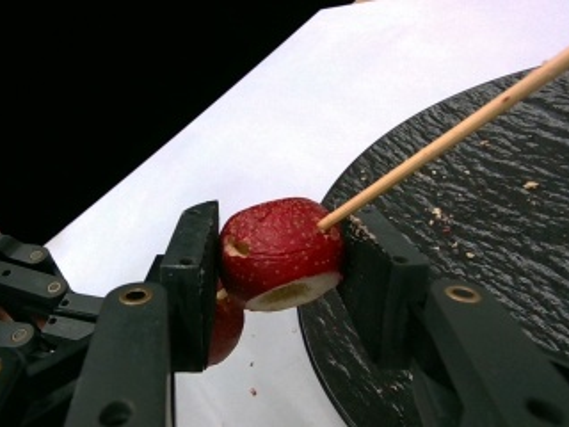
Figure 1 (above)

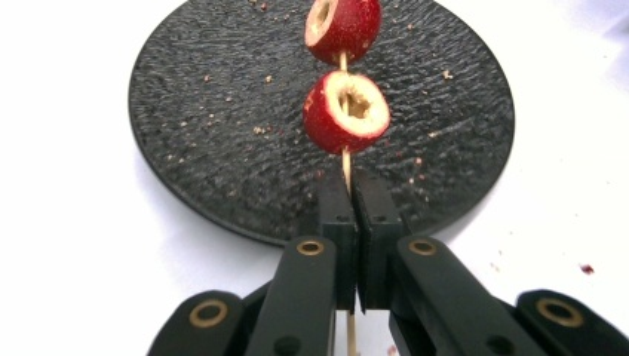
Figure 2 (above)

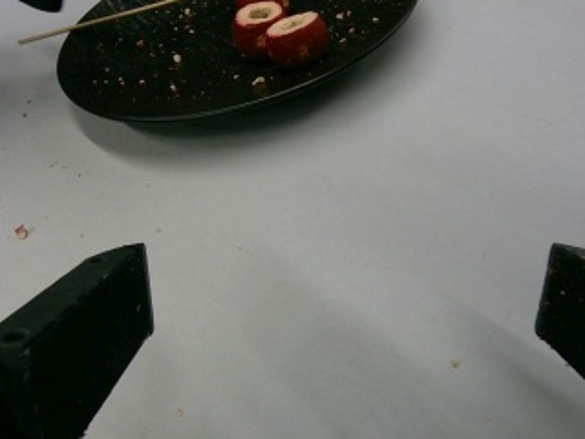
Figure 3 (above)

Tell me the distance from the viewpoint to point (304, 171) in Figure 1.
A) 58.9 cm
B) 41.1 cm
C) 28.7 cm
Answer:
C
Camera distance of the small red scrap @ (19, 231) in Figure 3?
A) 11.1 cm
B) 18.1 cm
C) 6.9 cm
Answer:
B
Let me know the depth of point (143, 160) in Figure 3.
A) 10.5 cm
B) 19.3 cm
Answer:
B
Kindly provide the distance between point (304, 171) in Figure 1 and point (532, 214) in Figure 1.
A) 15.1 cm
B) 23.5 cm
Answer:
A
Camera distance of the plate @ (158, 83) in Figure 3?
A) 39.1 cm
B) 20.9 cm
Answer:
B
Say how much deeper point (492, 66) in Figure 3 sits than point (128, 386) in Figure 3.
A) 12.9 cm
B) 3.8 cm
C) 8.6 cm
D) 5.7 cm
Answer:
D
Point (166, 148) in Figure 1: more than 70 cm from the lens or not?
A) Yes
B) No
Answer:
B
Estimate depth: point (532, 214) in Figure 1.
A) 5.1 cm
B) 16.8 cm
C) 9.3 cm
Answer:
B
